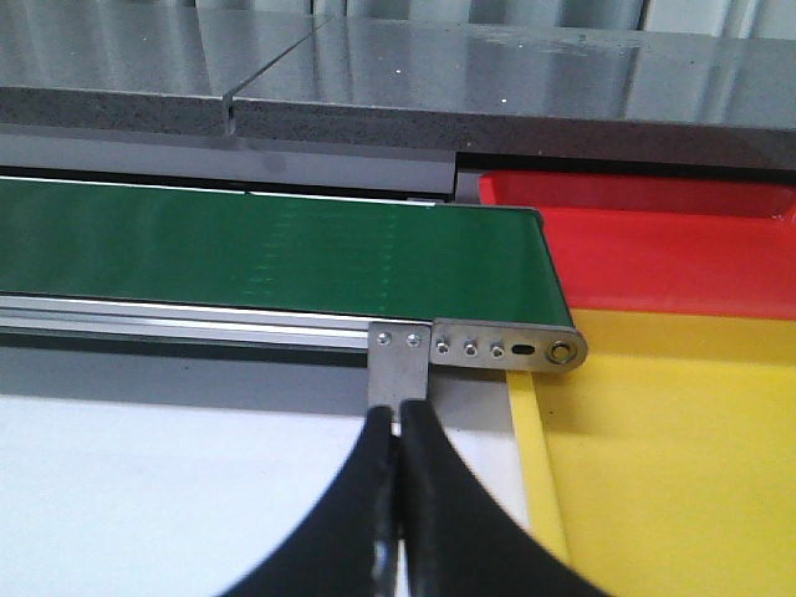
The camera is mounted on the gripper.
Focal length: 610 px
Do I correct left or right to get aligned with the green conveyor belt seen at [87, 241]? Left, no doubt.
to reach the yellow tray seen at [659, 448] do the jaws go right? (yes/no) Yes.
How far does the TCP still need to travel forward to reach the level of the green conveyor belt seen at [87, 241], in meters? Roughly 0.269 m ahead of the tips.
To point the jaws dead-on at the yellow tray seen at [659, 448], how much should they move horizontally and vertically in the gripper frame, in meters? The in-plane displacement from the gripper axis to the yellow tray seen at [659, 448] amounts to 0.141 m to the right and 0.132 m down.
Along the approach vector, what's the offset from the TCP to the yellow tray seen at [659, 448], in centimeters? 18.9 cm ahead.
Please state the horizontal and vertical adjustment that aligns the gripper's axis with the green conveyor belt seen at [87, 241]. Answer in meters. It's 0.195 m to the left and 0.039 m down.
